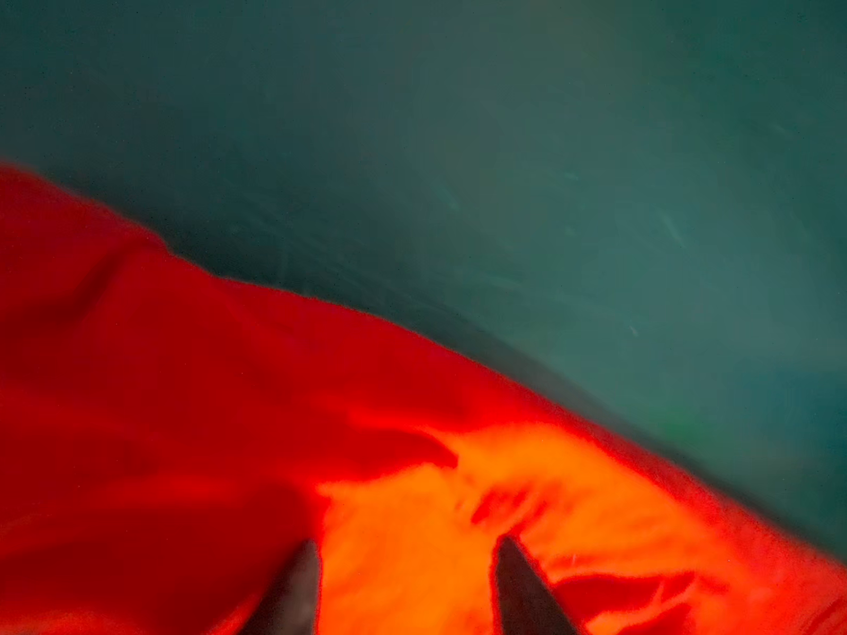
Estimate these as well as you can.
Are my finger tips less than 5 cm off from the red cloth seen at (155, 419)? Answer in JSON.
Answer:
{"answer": false}
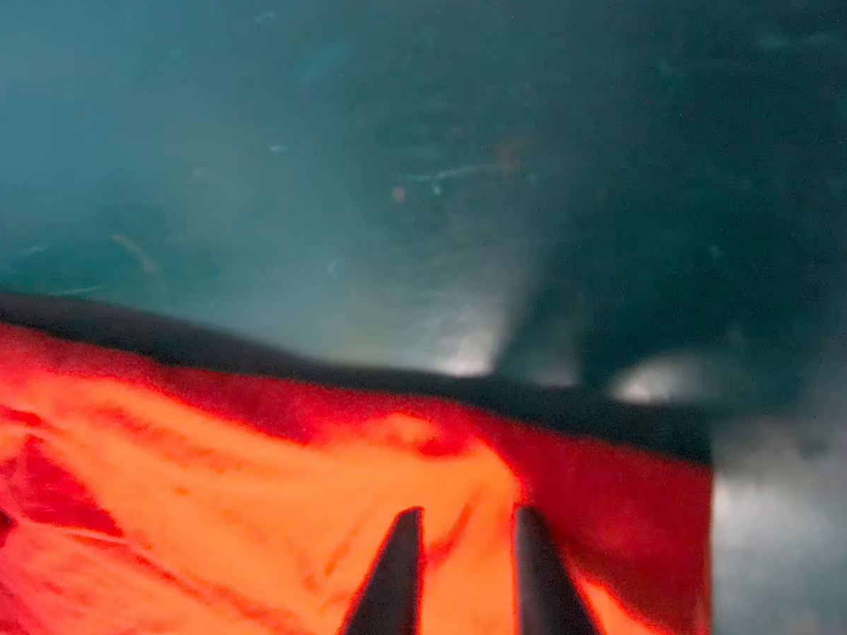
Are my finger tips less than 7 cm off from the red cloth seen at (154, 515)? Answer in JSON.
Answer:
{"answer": false}
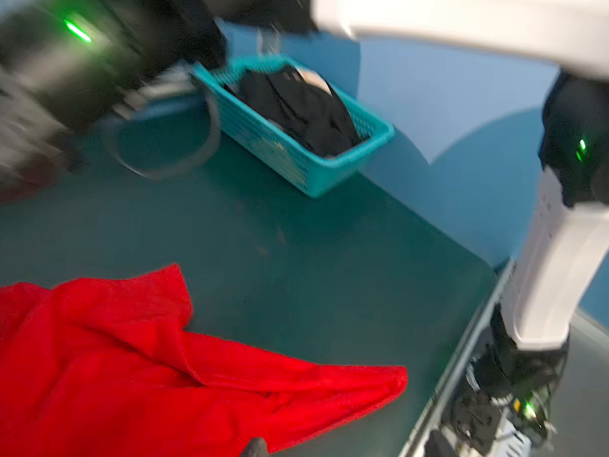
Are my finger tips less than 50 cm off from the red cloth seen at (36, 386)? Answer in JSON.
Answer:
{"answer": true}
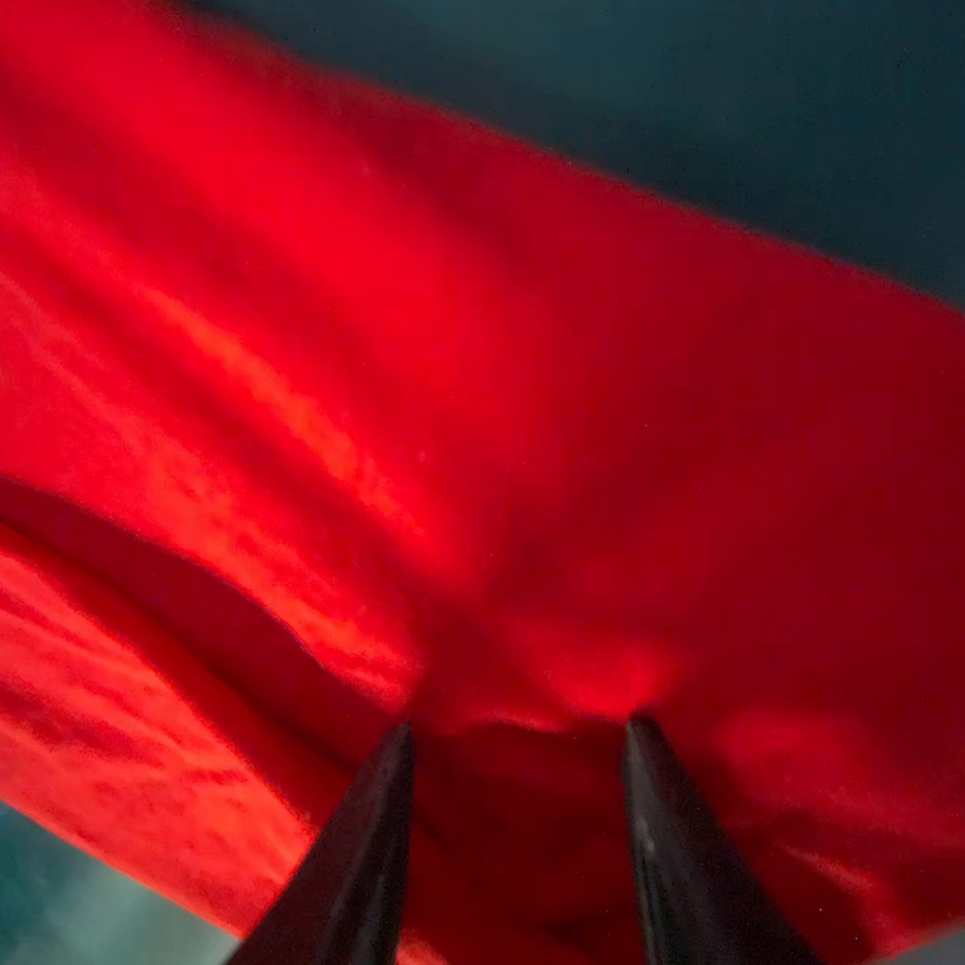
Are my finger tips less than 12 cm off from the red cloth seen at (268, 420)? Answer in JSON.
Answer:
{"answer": true}
